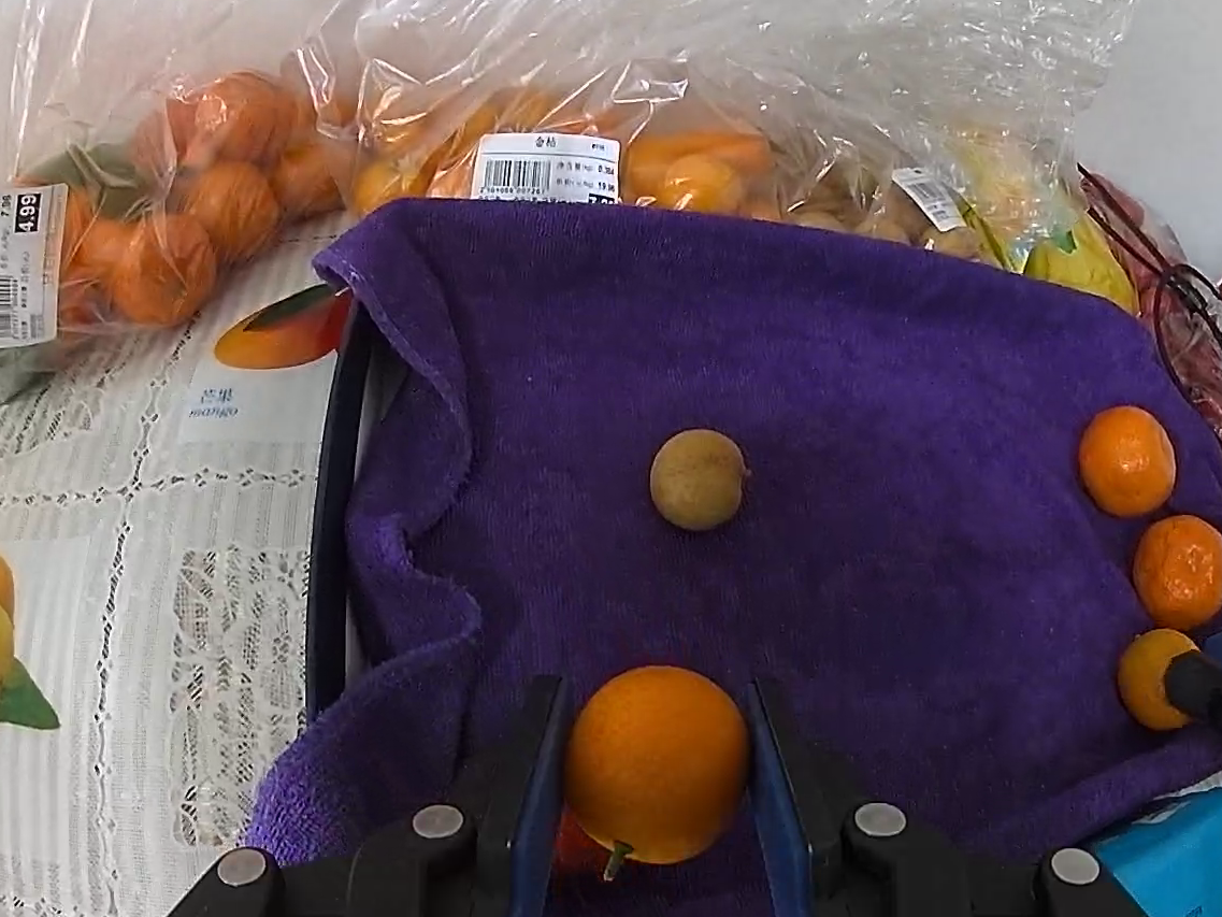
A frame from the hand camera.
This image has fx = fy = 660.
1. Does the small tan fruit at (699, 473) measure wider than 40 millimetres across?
No
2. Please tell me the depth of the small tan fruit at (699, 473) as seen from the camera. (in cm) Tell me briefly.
In camera coordinates, the small tan fruit at (699, 473) has a depth of 16.7 centimetres.
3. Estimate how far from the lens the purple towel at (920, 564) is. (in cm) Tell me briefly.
The purple towel at (920, 564) appears at a camera distance of 19.2 centimetres.
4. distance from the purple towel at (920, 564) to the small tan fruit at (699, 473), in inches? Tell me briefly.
The purple towel at (920, 564) and the small tan fruit at (699, 473) are 3.1 inches apart.
